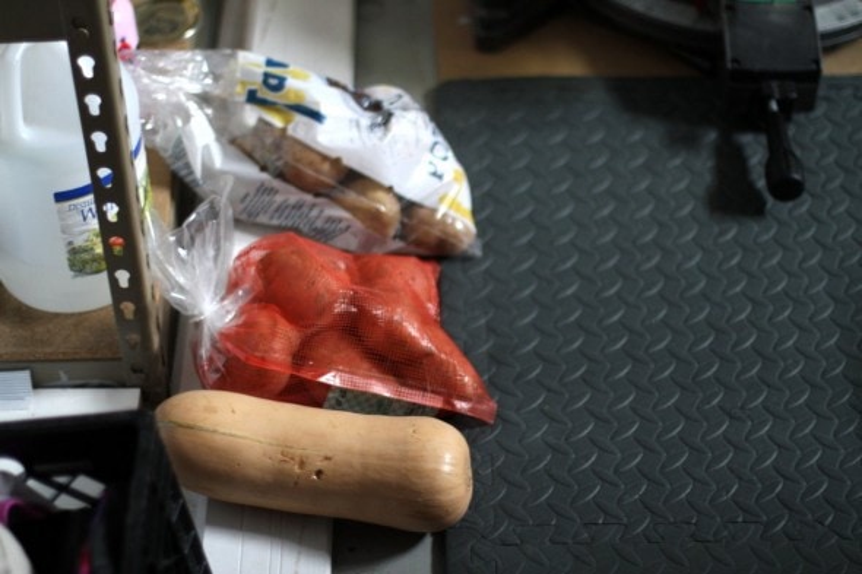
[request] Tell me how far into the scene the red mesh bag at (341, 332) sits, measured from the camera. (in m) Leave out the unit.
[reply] 1.6
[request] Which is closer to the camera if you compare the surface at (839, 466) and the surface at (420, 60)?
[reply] surface at (839, 466)
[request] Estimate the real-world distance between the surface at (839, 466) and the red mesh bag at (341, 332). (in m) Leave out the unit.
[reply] 0.5
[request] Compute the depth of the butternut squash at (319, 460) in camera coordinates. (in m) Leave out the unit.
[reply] 1.5
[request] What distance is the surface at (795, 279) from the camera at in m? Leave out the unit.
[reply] 1.8
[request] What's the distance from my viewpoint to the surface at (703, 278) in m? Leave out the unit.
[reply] 1.8
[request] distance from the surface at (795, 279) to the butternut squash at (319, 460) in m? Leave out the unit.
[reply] 0.5
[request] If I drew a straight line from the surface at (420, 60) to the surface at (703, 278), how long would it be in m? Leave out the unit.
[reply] 0.4
